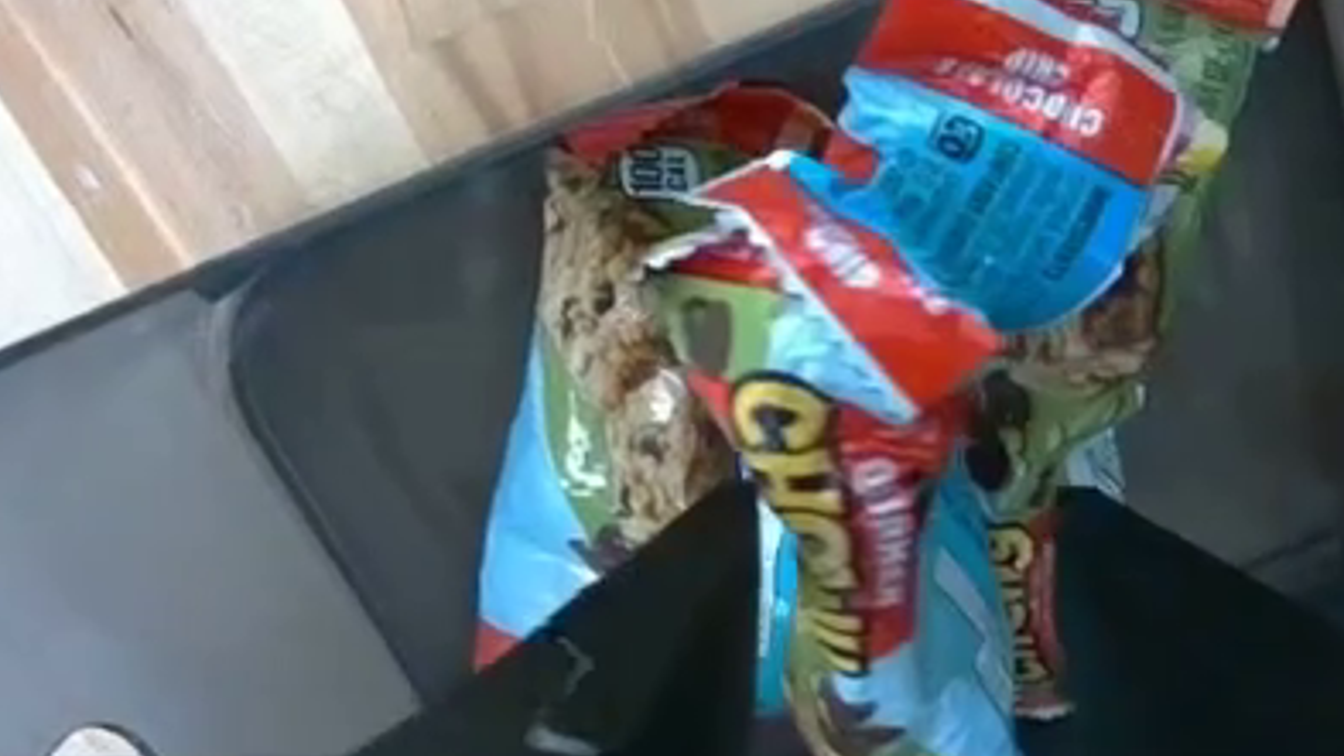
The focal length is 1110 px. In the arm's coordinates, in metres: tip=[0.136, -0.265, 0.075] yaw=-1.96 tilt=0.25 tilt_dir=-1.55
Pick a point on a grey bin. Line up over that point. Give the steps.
Grey bin: pixel (323, 401)
Spot straight below the gripper: (909, 531)
Gap right in the image ≈ -0.067 m
Gap up in the image ≈ -0.005 m (as if seen from straight overhead; perspective puts the point's pixel above the landing spot)
Image right, in the arm's axes = (cos(yaw), sin(yaw)) = (cos(-1.96), sin(-1.96)) = (-0.379, -0.925)
Image up, in the arm's axes = (-sin(yaw), cos(yaw)) = (0.925, -0.379)
Move = gap right * image right + gap up * image up = -0.067 * (-0.379, -0.925) + (-0.005) * (0.925, -0.379) = (0.021, 0.064) m
Goal = tip + move = (0.136, -0.265) + (0.021, 0.064) = (0.157, -0.201) m
Distance to move = sqrt(0.021^2 + 0.064^2) = 0.067 m
Already lined up (within 0.02 m)? 0.067 >= 0.02, so no
